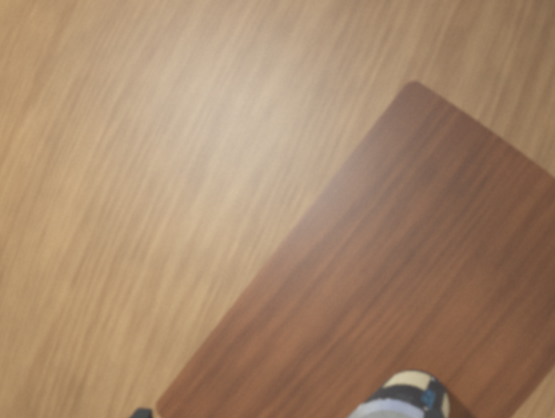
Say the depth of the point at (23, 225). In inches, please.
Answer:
20.1
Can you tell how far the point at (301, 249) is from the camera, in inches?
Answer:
15.4
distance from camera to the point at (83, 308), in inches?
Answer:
18.0
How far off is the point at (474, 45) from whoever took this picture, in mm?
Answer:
373
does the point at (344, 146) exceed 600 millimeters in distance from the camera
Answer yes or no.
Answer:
No.
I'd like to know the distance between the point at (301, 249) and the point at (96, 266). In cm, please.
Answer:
20.4
